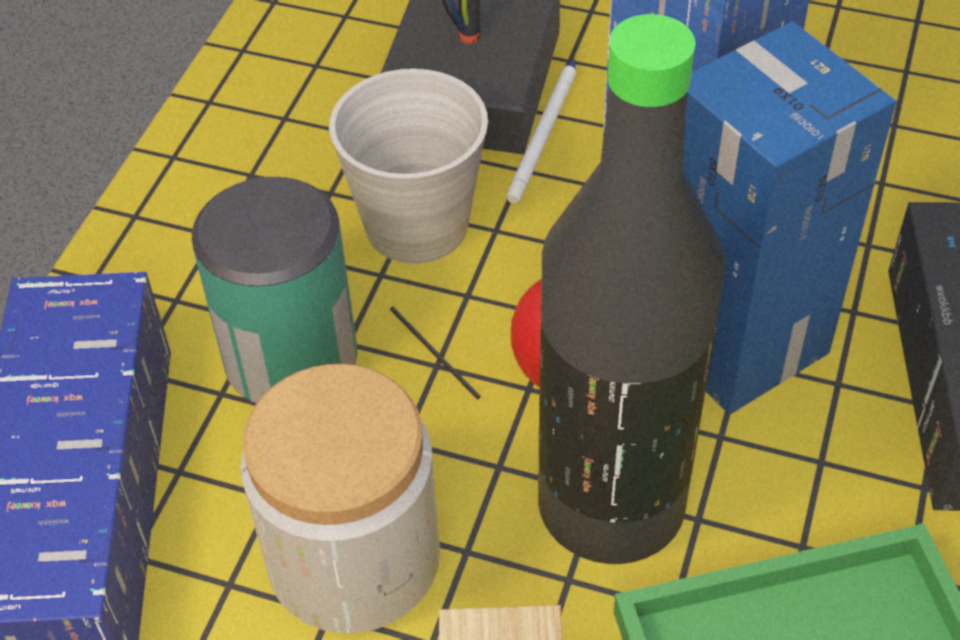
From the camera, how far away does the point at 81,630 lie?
0.644m

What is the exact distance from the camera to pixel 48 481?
0.680 meters

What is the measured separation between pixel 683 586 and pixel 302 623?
185mm

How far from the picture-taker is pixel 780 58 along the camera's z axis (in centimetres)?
67.9

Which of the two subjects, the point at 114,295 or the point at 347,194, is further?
the point at 347,194

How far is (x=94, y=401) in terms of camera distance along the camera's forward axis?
708 millimetres

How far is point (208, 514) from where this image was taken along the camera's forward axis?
749 mm

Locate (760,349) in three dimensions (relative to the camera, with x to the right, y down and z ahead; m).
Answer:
(0.144, 0.015, 0.748)

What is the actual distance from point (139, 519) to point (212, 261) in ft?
0.433

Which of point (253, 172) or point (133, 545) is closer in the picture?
point (133, 545)

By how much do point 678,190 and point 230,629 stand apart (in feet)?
1.038

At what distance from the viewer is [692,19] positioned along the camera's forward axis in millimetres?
725

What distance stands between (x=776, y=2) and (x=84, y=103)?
1.524 meters

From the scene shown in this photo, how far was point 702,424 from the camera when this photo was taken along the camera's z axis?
0.777 metres

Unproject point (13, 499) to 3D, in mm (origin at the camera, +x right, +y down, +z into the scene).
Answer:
(-215, 83, 674)

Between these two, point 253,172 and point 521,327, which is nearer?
point 521,327

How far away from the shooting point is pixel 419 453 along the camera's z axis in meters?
0.640

